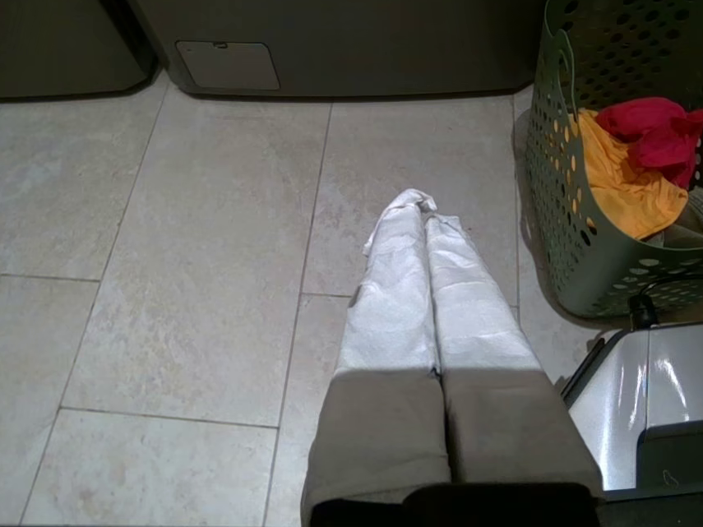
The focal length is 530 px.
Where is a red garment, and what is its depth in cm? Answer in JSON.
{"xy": [649, 121], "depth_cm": 70.9}
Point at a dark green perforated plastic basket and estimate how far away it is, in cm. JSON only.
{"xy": [678, 33], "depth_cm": 72.2}
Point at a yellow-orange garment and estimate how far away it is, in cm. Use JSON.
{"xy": [641, 201], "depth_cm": 71.6}
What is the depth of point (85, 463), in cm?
72.8
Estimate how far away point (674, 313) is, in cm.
75.7
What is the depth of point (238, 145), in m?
0.950
